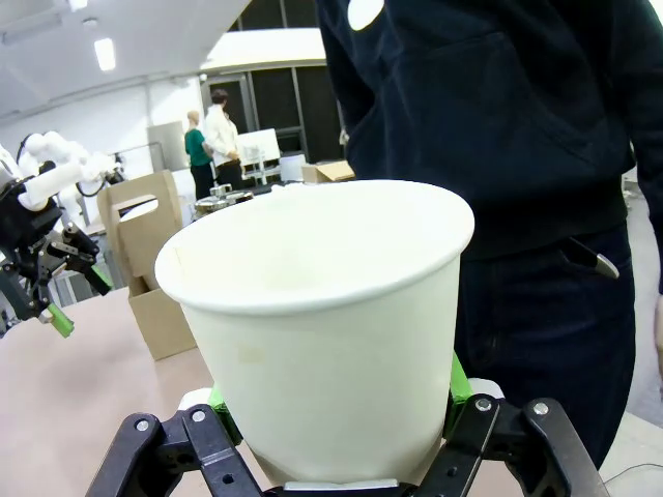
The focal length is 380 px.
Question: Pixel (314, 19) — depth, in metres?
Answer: Roughly 6.010 metres.

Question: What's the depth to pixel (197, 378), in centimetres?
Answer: Pixel (197, 378) sits about 39.6 centimetres away.

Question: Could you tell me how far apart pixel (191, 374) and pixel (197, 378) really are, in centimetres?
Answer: Best guess: 1.6 centimetres.

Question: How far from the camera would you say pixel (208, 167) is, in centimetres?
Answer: Pixel (208, 167) sits about 428.3 centimetres away.

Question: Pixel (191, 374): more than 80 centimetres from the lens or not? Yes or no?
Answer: no

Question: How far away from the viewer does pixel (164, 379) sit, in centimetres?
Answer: It's 39.9 centimetres away.

